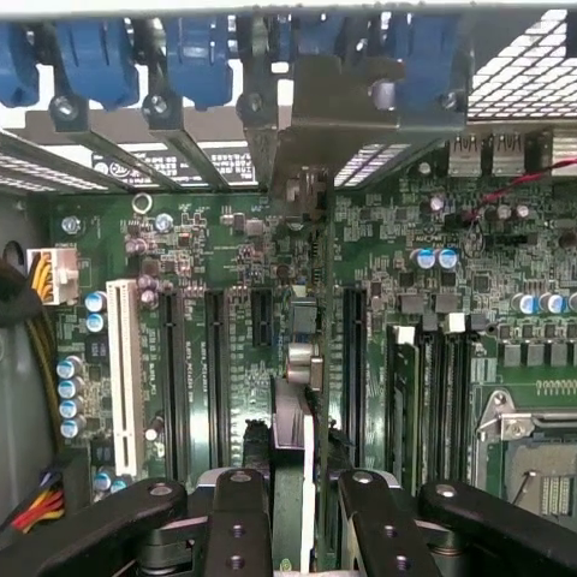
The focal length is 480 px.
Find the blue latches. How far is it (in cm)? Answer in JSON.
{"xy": [93, 61], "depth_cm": 8.6}
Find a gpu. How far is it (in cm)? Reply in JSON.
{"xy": [295, 434], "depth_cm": 13.2}
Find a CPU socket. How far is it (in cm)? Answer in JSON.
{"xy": [560, 446], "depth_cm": 21.6}
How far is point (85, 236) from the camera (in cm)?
21.1
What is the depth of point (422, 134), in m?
0.104
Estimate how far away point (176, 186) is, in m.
0.202
